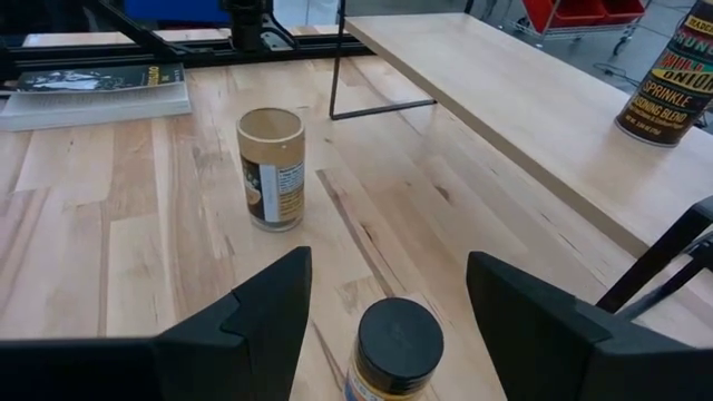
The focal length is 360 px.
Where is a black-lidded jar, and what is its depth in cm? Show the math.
Pixel: (397, 355)
Edge pixels: (355, 345), (437, 364)
Apparent size = √((437 − 355)² + (364 − 345)²) = 84 px
True size ≈ 4.1 cm
Depth = focal length × true size / apparent size = 360 × 4.1 / 84 = 17.6 cm
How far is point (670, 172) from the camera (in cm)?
26.0
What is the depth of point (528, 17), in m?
3.033
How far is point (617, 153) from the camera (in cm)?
27.2
